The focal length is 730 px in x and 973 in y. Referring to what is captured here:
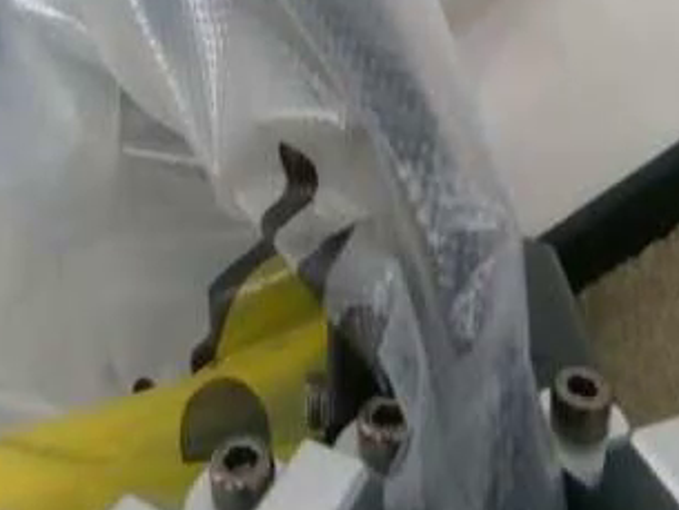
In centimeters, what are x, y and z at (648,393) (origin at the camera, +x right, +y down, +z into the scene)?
(19.2, 6.4, 44.6)

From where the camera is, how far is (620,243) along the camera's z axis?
49.4 cm

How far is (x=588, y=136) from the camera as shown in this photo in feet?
1.537

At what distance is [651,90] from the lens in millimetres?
454

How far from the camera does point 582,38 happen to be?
0.426 m

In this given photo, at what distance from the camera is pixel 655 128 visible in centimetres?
47.3

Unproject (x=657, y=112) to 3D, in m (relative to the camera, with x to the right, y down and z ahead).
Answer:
(0.208, -0.070, 0.466)

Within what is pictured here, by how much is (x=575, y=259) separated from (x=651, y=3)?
13.7 centimetres

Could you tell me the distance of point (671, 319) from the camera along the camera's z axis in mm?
459

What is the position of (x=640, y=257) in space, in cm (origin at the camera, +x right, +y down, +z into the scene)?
(20.5, 0.1, 48.8)

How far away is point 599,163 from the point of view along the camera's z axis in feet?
1.588

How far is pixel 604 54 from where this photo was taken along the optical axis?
0.434 m

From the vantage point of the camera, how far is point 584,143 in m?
0.471
